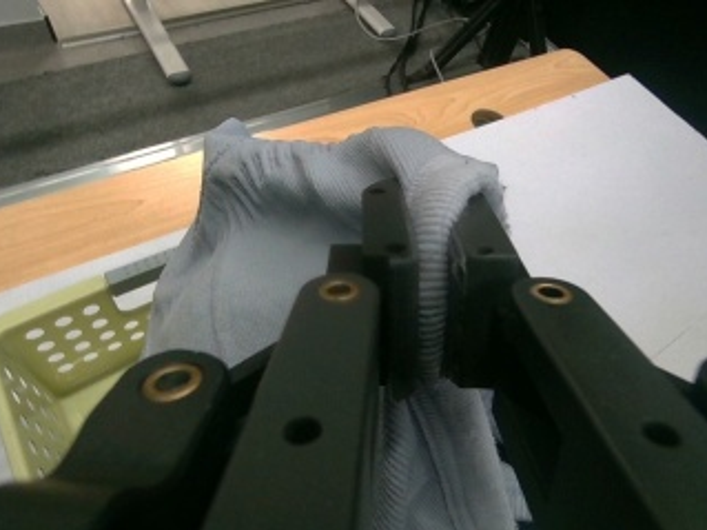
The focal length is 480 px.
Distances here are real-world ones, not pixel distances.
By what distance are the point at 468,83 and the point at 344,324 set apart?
633 mm

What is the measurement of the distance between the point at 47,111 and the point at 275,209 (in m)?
1.570

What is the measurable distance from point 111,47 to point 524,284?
6.056 ft

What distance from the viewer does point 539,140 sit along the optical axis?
1.803 feet

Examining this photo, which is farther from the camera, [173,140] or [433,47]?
[433,47]

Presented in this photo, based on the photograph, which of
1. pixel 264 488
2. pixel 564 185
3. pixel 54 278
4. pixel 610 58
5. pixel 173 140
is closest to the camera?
pixel 264 488

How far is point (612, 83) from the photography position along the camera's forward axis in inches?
25.52

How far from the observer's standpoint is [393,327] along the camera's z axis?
88mm

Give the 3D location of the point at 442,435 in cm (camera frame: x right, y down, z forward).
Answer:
(1.9, 3.6, 10.1)

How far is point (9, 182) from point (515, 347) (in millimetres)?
1489

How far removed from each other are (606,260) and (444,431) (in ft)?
1.411

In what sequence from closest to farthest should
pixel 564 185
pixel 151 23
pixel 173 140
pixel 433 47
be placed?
pixel 564 185
pixel 173 140
pixel 151 23
pixel 433 47

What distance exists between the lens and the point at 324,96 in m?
1.603

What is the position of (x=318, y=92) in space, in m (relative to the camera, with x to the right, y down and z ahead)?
(-0.115, -0.573, 1.607)

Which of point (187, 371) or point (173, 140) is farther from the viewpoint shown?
point (173, 140)

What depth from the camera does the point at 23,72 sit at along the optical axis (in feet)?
4.837

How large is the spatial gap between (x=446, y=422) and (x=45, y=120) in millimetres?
1608

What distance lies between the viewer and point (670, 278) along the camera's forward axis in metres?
0.460

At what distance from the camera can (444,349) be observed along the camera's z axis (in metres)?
0.095

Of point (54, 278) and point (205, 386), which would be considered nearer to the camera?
point (205, 386)

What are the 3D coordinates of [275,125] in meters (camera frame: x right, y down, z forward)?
(-0.233, -0.425, 1.483)

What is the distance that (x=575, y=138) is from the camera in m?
0.563

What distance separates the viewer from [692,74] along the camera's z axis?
1297mm
